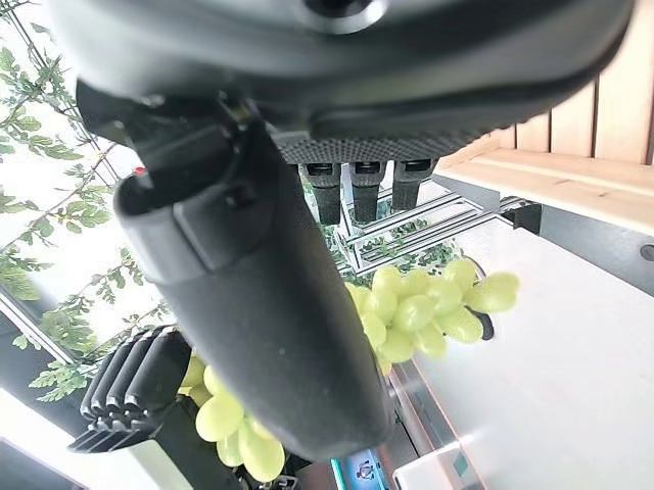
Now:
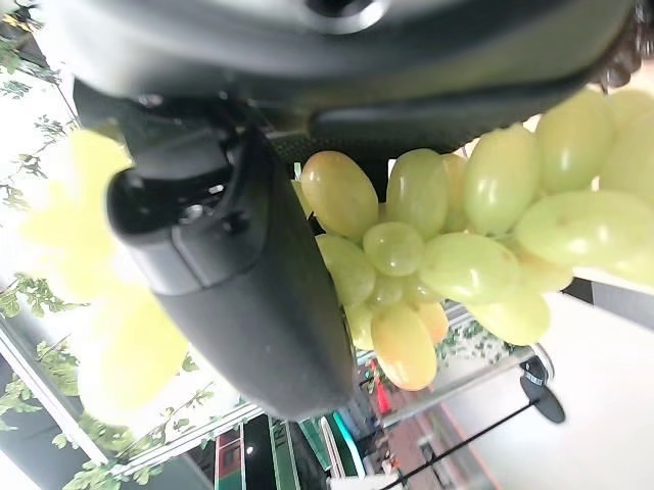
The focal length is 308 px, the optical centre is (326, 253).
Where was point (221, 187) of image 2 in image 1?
moved
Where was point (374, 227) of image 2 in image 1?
hidden
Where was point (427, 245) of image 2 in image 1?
hidden
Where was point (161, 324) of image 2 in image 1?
hidden
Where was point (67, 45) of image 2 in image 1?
on the gripper
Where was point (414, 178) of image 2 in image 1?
hidden
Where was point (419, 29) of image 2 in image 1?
on the gripper
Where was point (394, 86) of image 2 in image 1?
on the gripper
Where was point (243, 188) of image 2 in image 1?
on the gripper
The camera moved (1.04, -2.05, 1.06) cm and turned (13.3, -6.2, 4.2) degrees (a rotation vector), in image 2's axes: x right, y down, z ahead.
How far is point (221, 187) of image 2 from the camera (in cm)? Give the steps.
Same point in image 1: it moved, so can't triangulate
Depth ≈ 5.6 cm
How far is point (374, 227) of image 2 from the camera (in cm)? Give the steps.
Same point in image 1: hidden, so can't triangulate
Depth ≈ 10.1 cm
